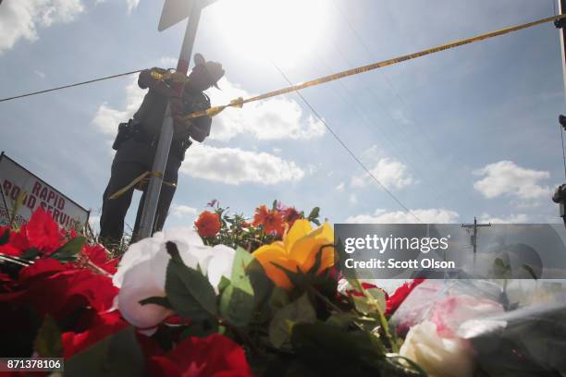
Out of the black trousers and the surface at [178, 304], which is closer in?
surface at [178, 304]

Out of the police officer and the surface at [50, 308], which is closer in?
surface at [50, 308]

What distance separates the surface at [293, 285] from the camera in cm?
109.7

Find the distance between the surface at [159, 303] and the camera. Use cm.
106.8

